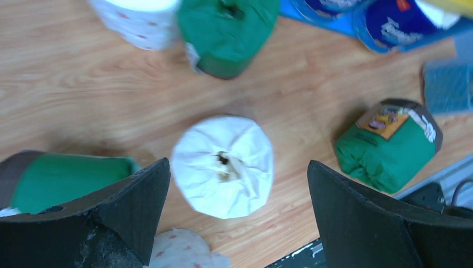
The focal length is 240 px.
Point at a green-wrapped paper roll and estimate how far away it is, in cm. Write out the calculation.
Pixel: (388, 145)
Opposite edges: (361, 117), (416, 172)
Span in the image = sqrt((416 - 361)^2 + (172 - 117)^2) = 78 px
Actual span ≈ 11.1 cm
Depth = focal length * actual span / span in the image = 240 * 11.1 / 78 = 34.2 cm
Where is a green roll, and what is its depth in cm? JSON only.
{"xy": [46, 178], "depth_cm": 24.1}
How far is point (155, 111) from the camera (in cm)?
35.2
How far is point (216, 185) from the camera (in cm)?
26.3
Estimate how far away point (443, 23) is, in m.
0.326
